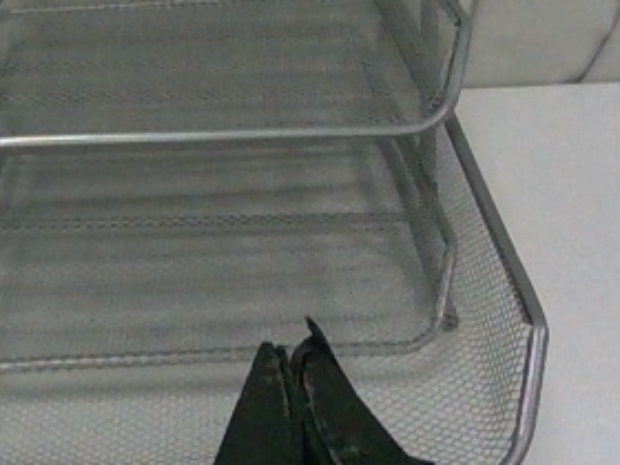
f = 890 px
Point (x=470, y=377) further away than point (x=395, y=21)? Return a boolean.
False
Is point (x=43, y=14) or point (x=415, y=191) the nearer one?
Point (x=415, y=191).
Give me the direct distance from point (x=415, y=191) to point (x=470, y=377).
~18.7 cm.
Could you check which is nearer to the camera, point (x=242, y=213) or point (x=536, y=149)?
Point (x=242, y=213).
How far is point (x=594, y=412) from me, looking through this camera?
~48.8 cm.
